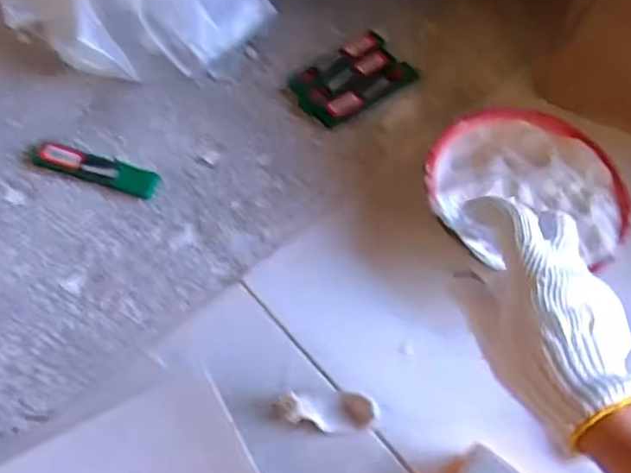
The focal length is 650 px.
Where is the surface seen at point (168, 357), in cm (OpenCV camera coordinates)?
(-11.3, 9.3, 49.6)

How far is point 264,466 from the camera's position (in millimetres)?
463

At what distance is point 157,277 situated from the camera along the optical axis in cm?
53.3

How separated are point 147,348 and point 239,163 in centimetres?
19.1

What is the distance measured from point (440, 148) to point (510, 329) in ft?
0.724

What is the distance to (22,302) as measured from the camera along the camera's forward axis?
0.512 meters

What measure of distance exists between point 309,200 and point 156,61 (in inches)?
8.43

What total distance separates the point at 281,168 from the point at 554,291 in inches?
11.67

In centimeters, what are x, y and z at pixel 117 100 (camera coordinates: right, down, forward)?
(-19.1, -13.1, 62.3)

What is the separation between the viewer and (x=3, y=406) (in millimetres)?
471

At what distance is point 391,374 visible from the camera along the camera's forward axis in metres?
0.500

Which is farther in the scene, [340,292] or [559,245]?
[340,292]

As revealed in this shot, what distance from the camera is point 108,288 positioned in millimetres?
525

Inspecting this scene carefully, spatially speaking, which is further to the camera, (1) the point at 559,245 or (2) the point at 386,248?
(2) the point at 386,248

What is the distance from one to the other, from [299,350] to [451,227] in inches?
6.04

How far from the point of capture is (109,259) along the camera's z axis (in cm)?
53.8

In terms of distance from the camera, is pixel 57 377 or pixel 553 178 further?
pixel 553 178

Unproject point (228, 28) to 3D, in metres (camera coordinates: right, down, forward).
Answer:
(-0.088, -0.211, 0.659)

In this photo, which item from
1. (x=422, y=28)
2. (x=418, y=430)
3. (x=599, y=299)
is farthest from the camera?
(x=422, y=28)

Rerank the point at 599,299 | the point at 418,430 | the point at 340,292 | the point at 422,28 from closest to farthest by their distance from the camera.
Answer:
the point at 599,299, the point at 418,430, the point at 340,292, the point at 422,28

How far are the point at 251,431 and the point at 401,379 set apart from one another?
0.120 m

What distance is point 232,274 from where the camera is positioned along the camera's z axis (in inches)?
21.12

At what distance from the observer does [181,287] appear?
1.737ft
